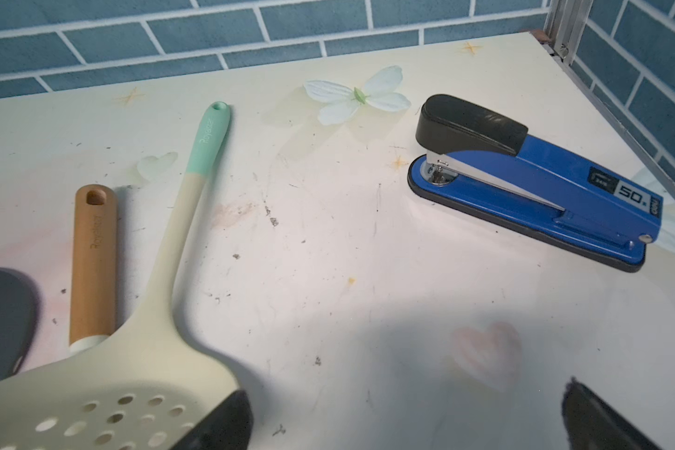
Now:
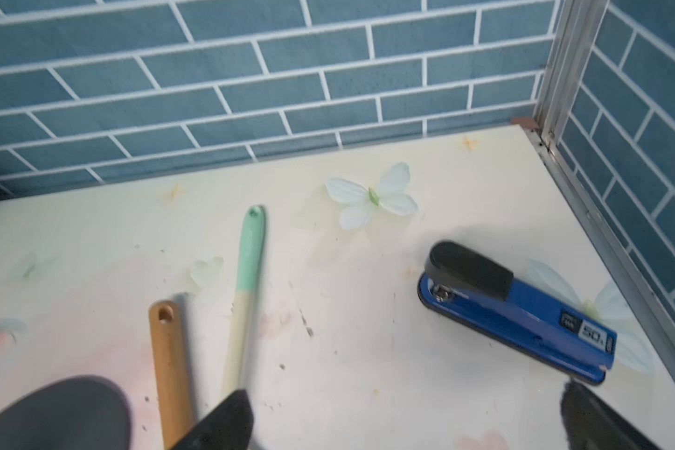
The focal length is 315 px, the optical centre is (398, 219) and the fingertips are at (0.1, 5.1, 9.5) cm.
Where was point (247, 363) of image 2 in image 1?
[191, 250]
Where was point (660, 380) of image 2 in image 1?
out of view
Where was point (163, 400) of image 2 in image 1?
[76, 285]
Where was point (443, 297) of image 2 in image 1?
[440, 182]
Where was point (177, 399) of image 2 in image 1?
[94, 285]
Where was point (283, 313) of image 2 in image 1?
[243, 204]
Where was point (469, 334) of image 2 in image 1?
[472, 221]
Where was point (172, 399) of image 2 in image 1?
[88, 284]
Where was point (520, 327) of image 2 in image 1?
[536, 203]
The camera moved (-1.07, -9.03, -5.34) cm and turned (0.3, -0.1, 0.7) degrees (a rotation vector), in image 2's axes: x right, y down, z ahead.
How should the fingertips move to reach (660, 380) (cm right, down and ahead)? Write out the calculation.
In image 1: out of view, so can't triangulate
Depth ≈ 24.3 cm
Right of the camera ≈ 20.2 cm
Down from the camera ≈ 11.6 cm
Offset = (right, down, depth) - fingertips = (20.2, 11.6, 24.3) - (0.1, 5.1, 9.5) = (20.1, 6.5, 14.8) cm
If I closed now, would that point be between the fingertips? no
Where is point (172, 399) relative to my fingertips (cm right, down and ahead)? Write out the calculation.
In image 1: (88, 284)
Lens distortion: small, but non-square pixels can throw off triangulation
Depth ≈ 23.9 cm
Right of the camera ≈ -17.2 cm
Down from the camera ≈ 12.8 cm
Offset = (right, down, depth) - fingertips = (-17.2, 12.8, 23.9) - (0.1, 5.1, 9.5) = (-17.3, 7.7, 14.4) cm
If I closed now, would that point be between the fingertips? no
